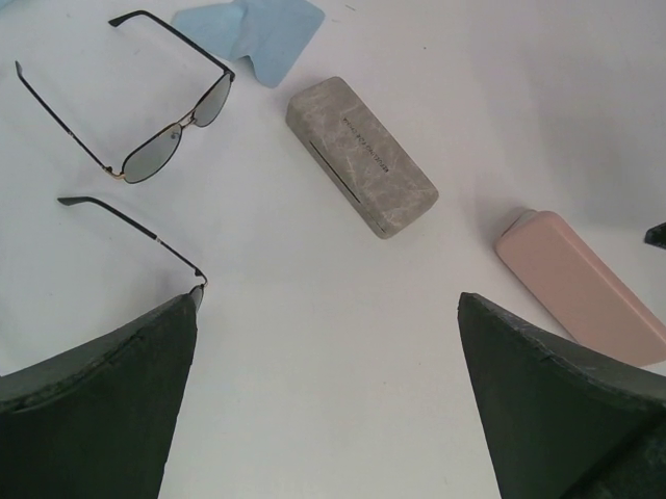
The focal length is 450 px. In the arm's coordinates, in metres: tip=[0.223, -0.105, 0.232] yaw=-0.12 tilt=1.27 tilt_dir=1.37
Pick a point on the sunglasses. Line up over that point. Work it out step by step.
Sunglasses: at (164, 134)
Spot straight below the gripper: (260, 377)
Error right in the picture ≈ -0.090 m
Error up in the picture ≈ 0.178 m
Picture right, in the arm's axes = (cos(yaw), sin(yaw)) = (cos(-0.12), sin(-0.12)) = (0.993, -0.120)
Picture up, in the arm's axes = (-sin(yaw), cos(yaw)) = (0.120, 0.993)
Move = error right * picture right + error up * picture up = -0.090 * (0.993, -0.120) + 0.178 * (0.120, 0.993) = (-0.068, 0.188) m
Target = tip + move = (0.223, -0.105) + (-0.068, 0.188) = (0.155, 0.083) m
Length of the move = sqrt((-0.068)^2 + 0.188^2) = 0.200 m
Lined up to begin with (within 0.02 m)? 0.200 >= 0.02, so no
